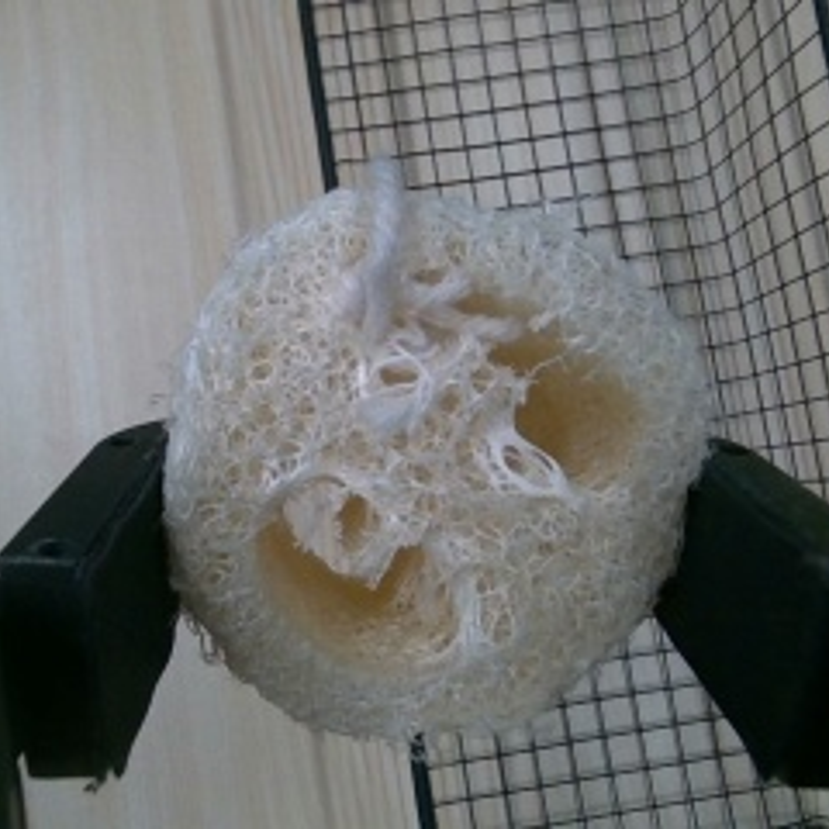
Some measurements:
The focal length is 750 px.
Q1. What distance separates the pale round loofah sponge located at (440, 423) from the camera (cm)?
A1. Roughly 6.9 centimeters.

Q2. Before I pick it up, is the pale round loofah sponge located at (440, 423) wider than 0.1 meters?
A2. No.

